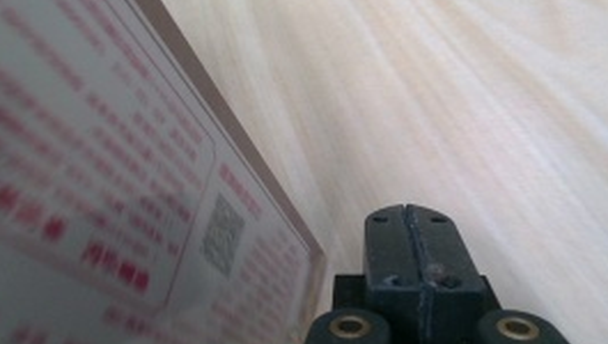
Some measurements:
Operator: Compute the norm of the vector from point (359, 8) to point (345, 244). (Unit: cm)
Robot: 9.9
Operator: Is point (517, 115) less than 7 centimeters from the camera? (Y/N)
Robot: N
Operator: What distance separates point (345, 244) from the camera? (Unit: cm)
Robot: 14.2
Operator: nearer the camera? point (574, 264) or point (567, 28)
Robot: point (574, 264)
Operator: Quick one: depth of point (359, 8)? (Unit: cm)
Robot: 19.4
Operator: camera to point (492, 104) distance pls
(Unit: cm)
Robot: 15.2
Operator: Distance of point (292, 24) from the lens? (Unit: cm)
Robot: 20.0
